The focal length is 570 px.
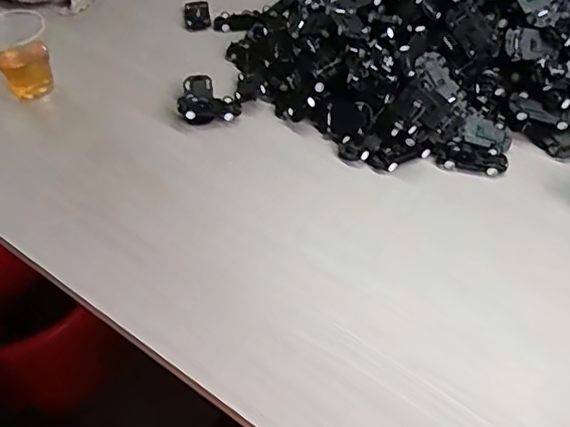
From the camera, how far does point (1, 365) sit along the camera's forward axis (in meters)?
0.89

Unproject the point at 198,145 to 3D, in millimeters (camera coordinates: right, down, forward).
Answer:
(-88, -69, 574)

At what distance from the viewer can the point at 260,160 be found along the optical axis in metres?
0.56

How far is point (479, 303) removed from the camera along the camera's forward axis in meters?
0.47

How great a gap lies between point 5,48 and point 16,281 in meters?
0.52

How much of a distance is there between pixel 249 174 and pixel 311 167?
0.06 metres

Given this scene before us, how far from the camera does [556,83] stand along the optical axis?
56.4 cm

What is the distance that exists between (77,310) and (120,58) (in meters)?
0.43

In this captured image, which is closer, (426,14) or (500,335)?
(500,335)

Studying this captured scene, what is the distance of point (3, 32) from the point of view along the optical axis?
1.904ft

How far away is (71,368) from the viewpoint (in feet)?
3.07

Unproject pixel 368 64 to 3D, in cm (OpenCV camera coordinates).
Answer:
(7.8, -14.0, 53.7)

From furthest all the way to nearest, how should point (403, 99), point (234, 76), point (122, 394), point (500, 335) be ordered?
point (122, 394) → point (234, 76) → point (403, 99) → point (500, 335)

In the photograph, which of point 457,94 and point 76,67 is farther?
point 76,67

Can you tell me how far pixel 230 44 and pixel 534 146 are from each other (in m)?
0.35

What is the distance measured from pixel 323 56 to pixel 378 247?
0.20 meters

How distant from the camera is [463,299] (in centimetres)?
47.8

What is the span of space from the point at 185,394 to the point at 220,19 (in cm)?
69.5

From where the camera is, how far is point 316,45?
57.3cm

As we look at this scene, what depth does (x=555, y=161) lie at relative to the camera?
541mm

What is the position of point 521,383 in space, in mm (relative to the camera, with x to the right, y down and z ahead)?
(180, 129, 437)

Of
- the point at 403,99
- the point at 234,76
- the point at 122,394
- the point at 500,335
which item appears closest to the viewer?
the point at 500,335
